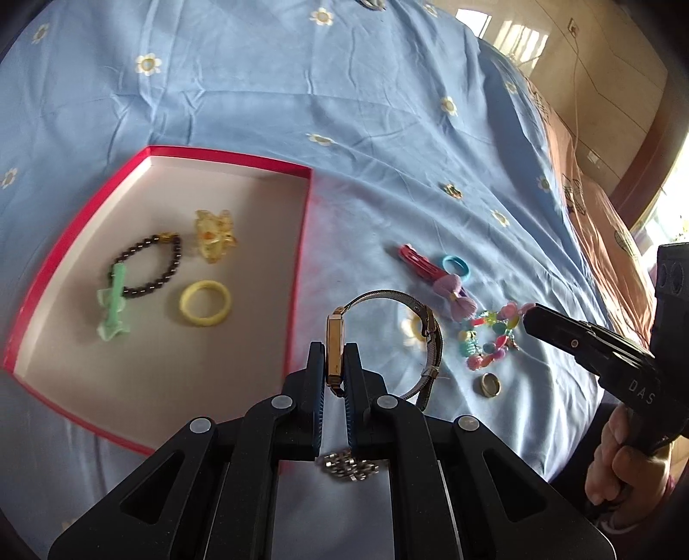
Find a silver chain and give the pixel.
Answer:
(348, 467)

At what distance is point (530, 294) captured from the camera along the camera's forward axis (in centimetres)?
28.5

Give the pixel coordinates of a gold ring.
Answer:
[487,384]

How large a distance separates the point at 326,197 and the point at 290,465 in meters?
0.257

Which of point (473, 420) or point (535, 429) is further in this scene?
point (535, 429)

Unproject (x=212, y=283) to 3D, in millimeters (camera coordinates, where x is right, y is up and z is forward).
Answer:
(-88, 0, 182)

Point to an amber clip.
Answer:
(214,229)

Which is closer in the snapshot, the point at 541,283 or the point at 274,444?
the point at 274,444

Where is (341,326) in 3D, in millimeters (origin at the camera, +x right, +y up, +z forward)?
(4, -19, 119)

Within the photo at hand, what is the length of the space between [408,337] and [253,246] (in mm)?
150

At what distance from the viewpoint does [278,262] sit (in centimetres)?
21.5

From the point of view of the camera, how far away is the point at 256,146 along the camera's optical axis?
301 mm

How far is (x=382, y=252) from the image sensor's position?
257 mm

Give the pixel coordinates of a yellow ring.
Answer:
(204, 303)

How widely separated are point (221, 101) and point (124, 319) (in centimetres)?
35.9

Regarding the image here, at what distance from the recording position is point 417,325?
21.6 centimetres

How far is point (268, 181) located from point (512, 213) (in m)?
0.516

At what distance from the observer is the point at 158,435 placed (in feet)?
0.372

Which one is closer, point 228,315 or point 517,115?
point 228,315

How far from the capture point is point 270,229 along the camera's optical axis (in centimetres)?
23.5

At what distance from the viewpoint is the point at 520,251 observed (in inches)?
12.66

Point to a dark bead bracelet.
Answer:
[155, 267]

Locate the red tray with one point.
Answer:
(293, 267)
